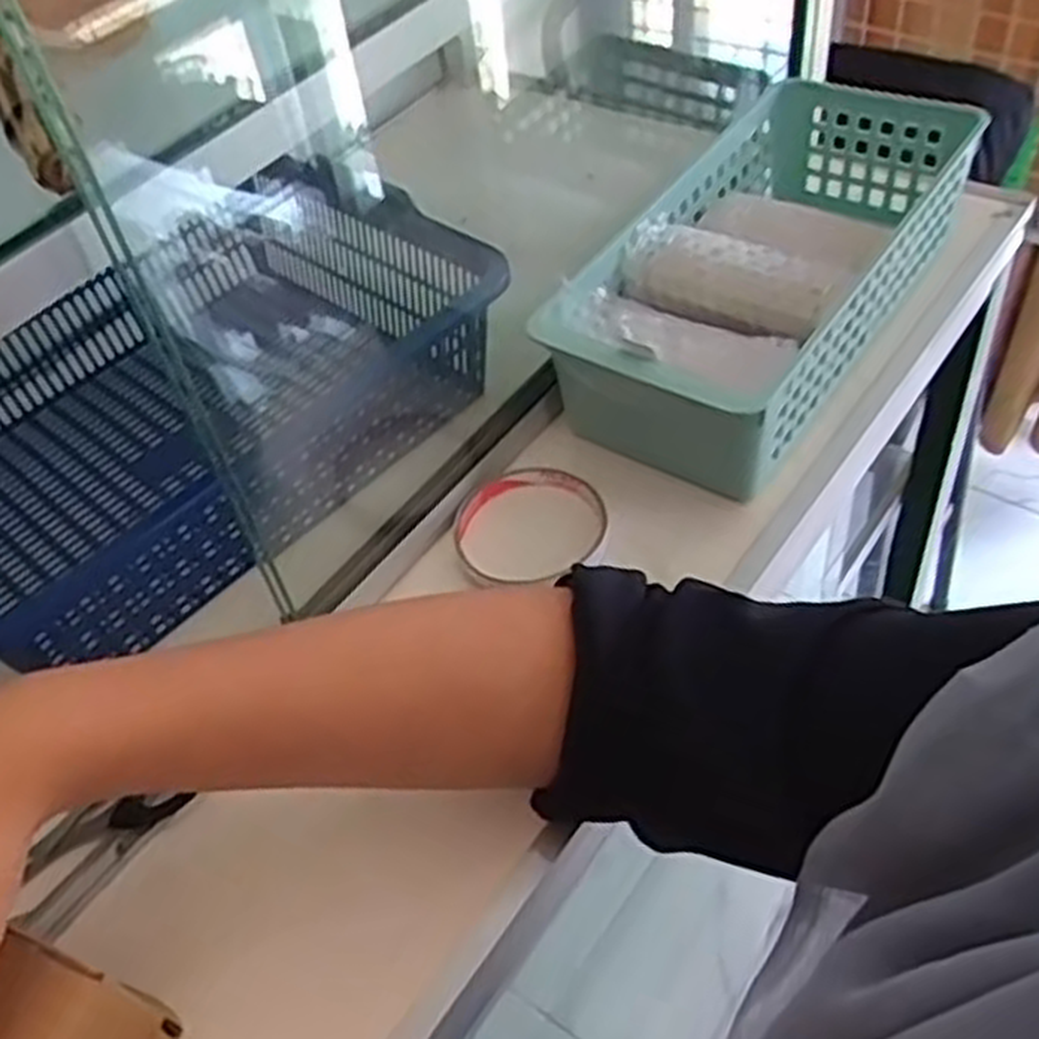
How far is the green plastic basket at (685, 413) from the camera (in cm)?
61.7
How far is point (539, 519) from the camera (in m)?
0.545
